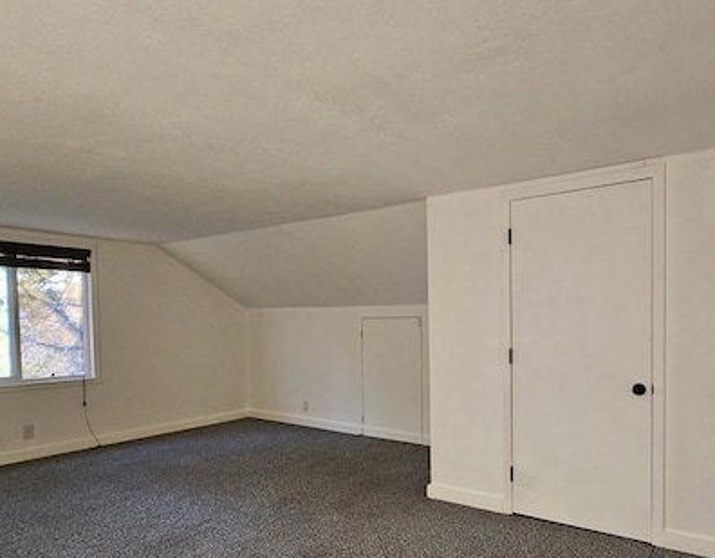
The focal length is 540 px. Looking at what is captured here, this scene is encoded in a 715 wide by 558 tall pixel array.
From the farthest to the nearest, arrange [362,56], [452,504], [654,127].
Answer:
1. [452,504]
2. [654,127]
3. [362,56]

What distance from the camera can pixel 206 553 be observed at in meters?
2.79

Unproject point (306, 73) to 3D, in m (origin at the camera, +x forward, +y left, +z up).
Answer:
(1.95, 0.17, 0.69)

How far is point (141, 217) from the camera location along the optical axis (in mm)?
4557

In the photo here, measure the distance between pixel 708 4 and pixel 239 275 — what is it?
202 inches

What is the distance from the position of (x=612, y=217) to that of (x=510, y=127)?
96cm

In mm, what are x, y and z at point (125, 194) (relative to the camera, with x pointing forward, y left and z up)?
(3793, 1531, 543)

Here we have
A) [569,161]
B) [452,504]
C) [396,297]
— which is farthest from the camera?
[396,297]

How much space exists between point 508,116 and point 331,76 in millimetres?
795

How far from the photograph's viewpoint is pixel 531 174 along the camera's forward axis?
3120 millimetres

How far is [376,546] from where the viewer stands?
2.79m

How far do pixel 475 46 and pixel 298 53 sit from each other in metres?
0.56

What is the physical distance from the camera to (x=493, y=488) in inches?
130

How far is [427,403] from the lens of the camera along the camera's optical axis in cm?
517

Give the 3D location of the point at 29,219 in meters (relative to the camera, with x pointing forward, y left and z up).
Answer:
(4.56, 2.59, 0.44)

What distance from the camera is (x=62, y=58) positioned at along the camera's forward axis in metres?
1.87

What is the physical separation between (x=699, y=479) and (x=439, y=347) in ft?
5.54

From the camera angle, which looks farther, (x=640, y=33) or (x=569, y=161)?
(x=569, y=161)

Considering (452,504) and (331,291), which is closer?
(452,504)

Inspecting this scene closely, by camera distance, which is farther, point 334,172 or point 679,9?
point 334,172

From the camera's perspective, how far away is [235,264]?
5831mm

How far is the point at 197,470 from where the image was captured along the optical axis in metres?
4.41

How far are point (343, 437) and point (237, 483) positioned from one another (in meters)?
1.69
